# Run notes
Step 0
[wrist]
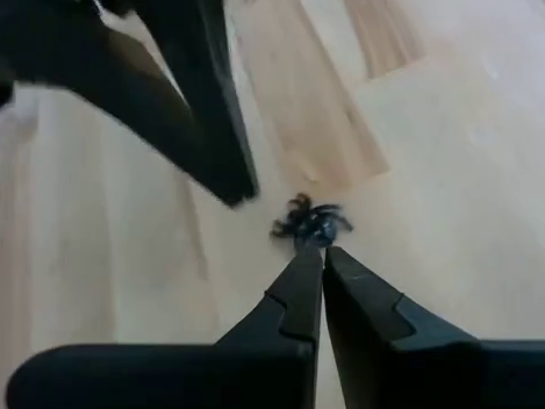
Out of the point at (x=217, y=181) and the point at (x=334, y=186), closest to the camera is the point at (x=217, y=181).
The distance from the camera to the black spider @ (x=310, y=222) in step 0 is 155 mm.
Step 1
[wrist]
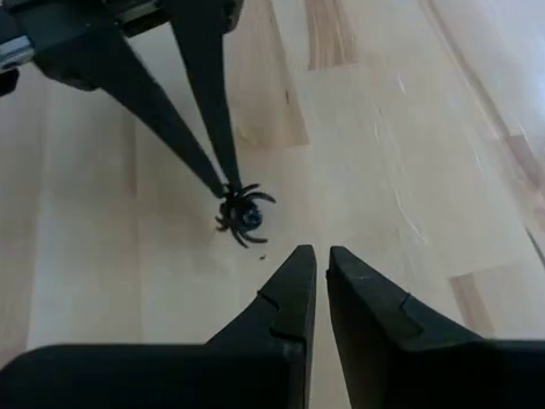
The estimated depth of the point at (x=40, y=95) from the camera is 213 mm.
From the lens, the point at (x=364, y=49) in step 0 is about 187 mm away.
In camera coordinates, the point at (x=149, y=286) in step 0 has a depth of 168 mm.
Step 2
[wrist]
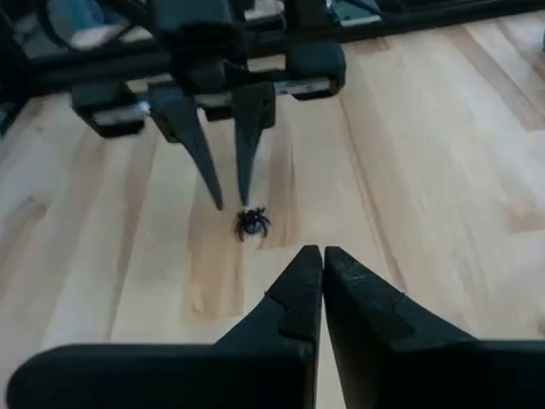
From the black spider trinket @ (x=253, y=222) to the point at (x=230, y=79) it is 104 mm.
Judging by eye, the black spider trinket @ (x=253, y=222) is 288 mm from the camera.
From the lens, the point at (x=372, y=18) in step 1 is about 229 mm away.
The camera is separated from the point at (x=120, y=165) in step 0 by 204 mm.
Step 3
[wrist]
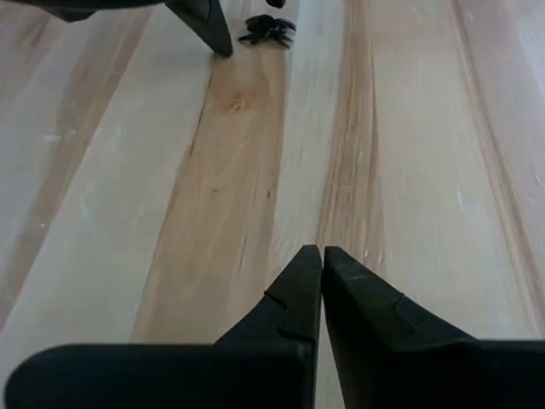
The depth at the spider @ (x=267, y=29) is 219 mm.
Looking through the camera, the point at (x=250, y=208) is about 154 mm away.
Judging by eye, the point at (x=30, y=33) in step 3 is 220 mm from the camera.
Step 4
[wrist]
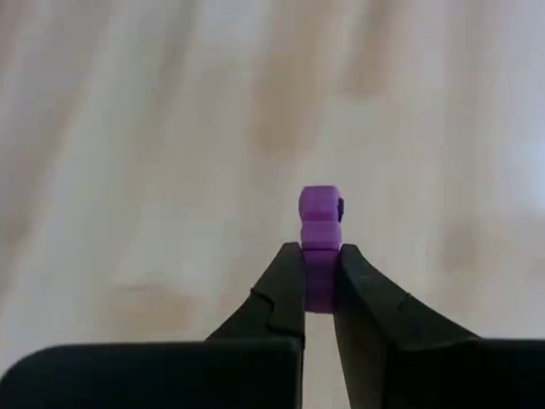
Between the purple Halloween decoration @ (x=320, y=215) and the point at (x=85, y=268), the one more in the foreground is the purple Halloween decoration @ (x=320, y=215).
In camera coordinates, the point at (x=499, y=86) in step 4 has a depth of 252 mm.
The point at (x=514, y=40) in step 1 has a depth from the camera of 217 mm.
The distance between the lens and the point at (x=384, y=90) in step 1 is 205 mm.
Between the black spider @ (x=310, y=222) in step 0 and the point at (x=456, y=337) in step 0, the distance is 98 mm.
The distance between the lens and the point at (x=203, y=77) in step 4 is 222 mm.
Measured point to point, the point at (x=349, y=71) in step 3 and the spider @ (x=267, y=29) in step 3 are 57 mm apart.
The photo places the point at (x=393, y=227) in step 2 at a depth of 264 mm.
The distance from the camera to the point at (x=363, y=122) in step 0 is 169 mm.
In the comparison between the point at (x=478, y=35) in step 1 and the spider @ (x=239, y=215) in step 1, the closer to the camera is the spider @ (x=239, y=215) in step 1.
